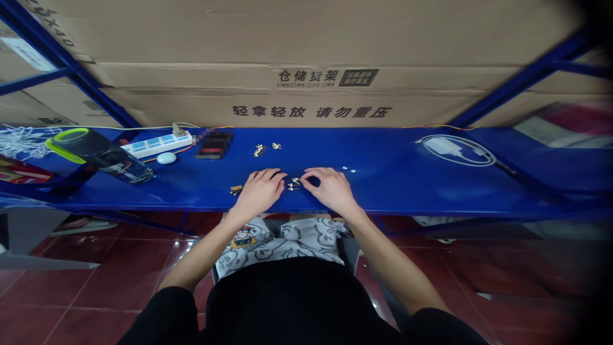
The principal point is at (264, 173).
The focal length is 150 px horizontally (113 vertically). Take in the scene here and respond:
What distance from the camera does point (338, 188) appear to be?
0.297 meters

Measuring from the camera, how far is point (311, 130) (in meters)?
0.579

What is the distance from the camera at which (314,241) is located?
48.2 cm

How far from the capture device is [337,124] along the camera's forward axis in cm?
54.1

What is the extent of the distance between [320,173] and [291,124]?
1.032 ft

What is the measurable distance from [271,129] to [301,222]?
464mm

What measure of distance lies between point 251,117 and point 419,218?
1416 mm

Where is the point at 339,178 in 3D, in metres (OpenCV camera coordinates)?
(0.156, 0.014, 0.316)

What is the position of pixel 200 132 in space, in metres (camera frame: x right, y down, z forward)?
(-0.233, -0.195, 0.549)

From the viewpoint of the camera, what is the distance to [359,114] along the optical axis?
1.613 ft

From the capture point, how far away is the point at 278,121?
0.527 meters

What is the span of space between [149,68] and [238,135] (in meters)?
0.299

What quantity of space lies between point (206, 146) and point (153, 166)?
0.175 meters

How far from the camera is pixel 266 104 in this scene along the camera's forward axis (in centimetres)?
46.0

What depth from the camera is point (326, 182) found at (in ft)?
1.017

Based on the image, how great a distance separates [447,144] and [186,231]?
51.08 inches

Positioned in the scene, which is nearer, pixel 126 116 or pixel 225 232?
pixel 225 232

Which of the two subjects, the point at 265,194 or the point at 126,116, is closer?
the point at 265,194

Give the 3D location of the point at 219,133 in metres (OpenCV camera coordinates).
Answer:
(-0.147, -0.170, 0.495)

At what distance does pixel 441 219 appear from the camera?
961mm
